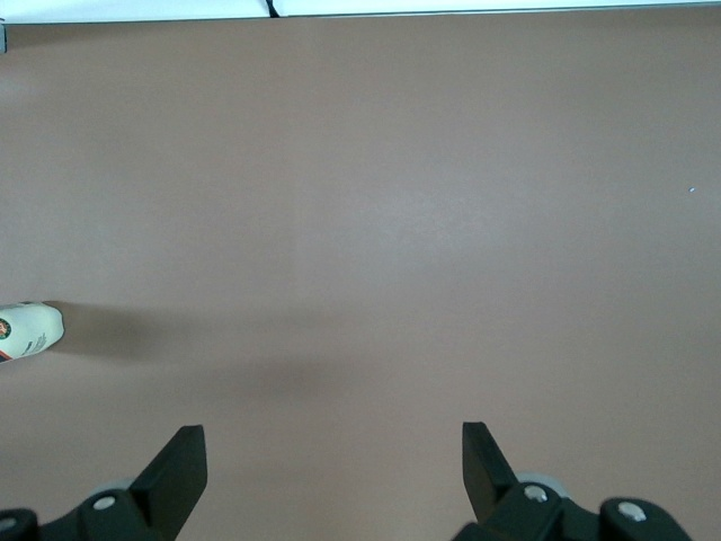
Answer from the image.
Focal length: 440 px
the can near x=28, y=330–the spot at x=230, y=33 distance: 49.1 cm.
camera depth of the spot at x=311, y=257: 63.6 cm.
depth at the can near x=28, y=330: 56.3 cm.
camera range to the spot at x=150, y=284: 63.6 cm.
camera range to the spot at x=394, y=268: 63.8 cm.
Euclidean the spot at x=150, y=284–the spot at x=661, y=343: 76.3 cm.
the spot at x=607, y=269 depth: 64.0 cm.
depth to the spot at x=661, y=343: 64.5 cm.
